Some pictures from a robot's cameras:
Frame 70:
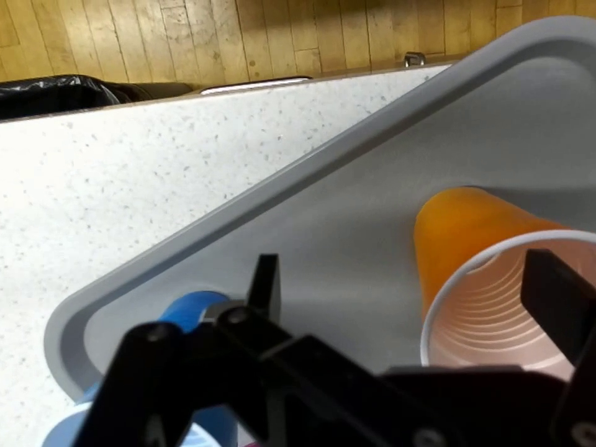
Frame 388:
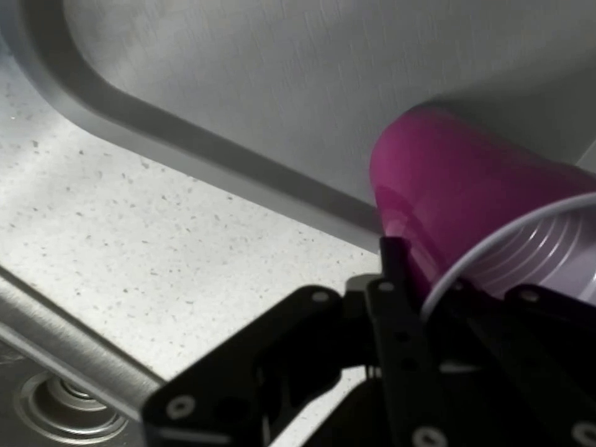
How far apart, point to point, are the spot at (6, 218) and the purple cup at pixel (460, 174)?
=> About 0.235 metres.
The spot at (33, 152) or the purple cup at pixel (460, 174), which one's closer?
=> The purple cup at pixel (460, 174).
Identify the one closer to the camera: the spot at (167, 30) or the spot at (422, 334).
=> The spot at (422, 334).
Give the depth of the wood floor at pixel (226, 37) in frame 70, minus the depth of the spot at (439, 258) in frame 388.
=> 0.952 metres.
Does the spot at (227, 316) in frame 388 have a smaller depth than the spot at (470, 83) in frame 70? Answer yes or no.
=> No.
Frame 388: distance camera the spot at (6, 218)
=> About 0.250 metres.
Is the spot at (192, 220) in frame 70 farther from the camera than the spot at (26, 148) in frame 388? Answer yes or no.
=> Yes.
